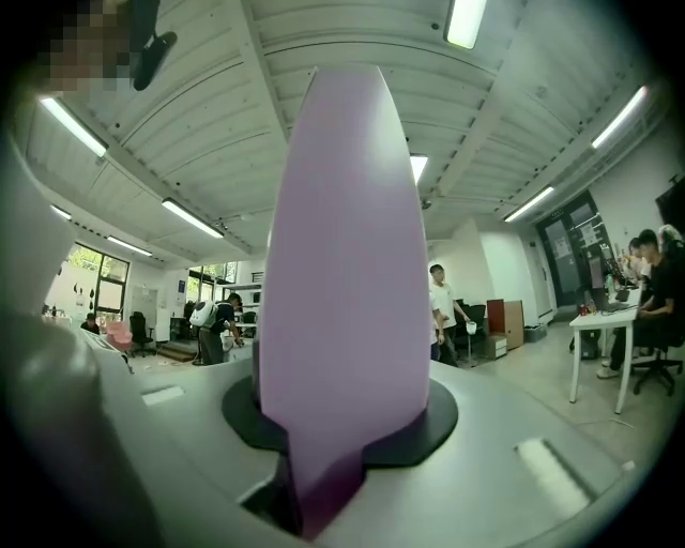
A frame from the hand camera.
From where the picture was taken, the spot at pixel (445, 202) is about 260.6 centimeters away.
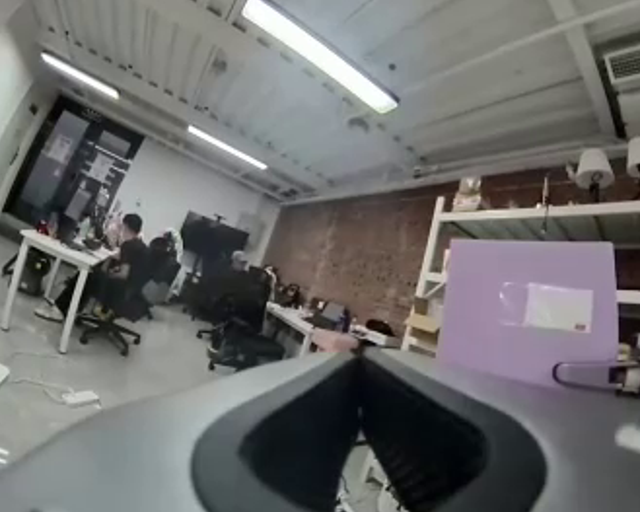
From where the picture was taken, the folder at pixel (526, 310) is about 33.1 centimeters away.
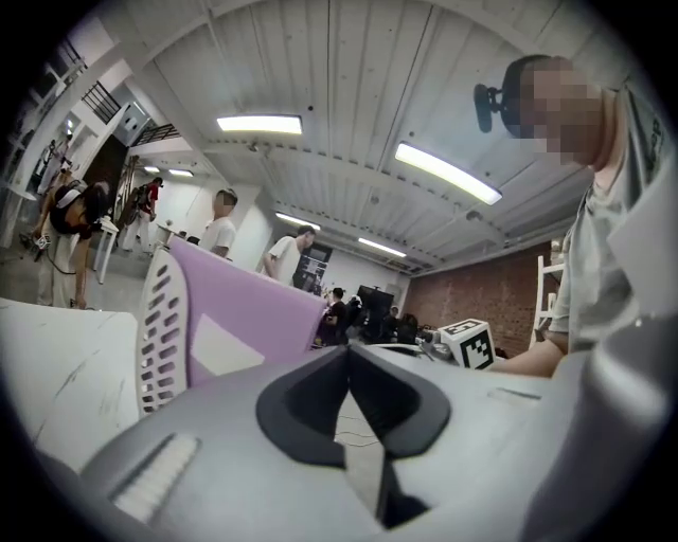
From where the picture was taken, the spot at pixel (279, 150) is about 207.8 centimeters away.
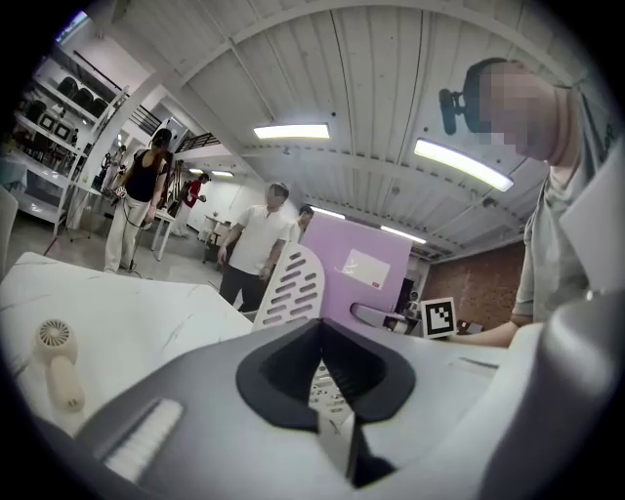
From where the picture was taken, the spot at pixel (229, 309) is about 49.3 centimeters away.
